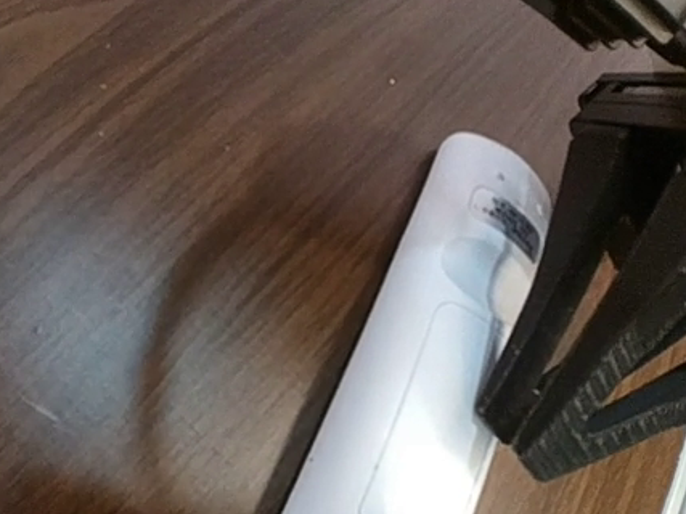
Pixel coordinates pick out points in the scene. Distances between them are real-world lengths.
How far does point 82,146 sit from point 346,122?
0.258 ft

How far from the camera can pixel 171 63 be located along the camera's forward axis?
5.67 inches

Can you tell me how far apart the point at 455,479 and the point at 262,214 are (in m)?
0.082

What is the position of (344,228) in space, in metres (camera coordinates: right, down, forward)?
(0.000, -0.008, 0.151)

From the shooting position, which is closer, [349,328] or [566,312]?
[566,312]

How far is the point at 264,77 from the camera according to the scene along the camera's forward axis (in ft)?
0.513

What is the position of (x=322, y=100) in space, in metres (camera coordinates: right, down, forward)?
(-0.006, -0.049, 0.163)

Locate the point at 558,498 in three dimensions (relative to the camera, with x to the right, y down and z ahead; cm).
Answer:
(7.1, 7.7, 15.5)

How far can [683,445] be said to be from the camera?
0.196m

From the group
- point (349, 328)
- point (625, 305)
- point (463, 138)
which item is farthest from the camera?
point (463, 138)

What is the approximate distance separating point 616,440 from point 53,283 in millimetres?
132

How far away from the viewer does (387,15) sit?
194 millimetres

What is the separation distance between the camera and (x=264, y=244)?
0.138 meters

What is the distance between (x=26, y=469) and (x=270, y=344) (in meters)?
0.065

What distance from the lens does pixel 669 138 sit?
4.28 inches

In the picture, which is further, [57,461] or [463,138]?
[463,138]

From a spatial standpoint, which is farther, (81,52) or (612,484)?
(612,484)

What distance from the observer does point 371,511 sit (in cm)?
10.4

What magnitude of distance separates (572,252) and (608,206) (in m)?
0.015

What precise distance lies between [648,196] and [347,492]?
10.1 centimetres

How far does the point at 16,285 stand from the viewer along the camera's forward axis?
106 mm

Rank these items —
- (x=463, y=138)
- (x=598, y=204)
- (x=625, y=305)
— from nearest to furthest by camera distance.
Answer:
(x=625, y=305) < (x=598, y=204) < (x=463, y=138)

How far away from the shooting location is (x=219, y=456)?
4.50 inches
